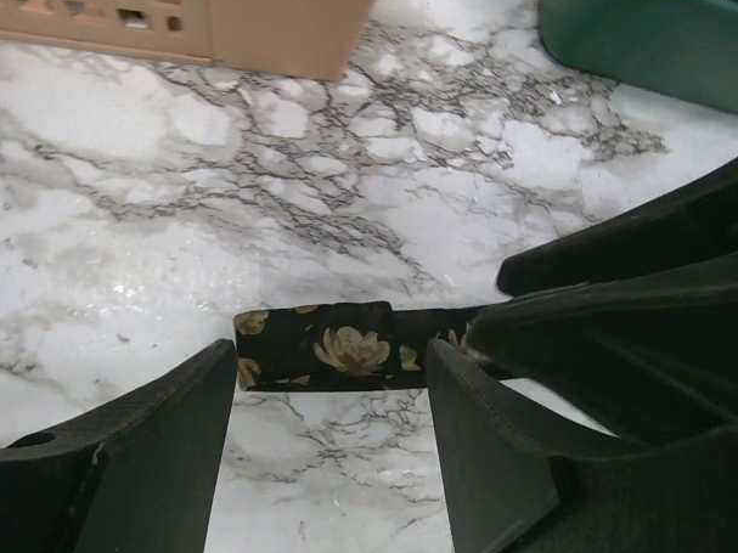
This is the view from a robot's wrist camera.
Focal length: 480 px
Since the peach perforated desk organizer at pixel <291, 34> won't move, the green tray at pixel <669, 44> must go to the left in the image to meet it.
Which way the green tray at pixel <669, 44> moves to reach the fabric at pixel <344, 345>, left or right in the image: left.
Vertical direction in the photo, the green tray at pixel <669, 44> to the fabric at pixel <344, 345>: down.
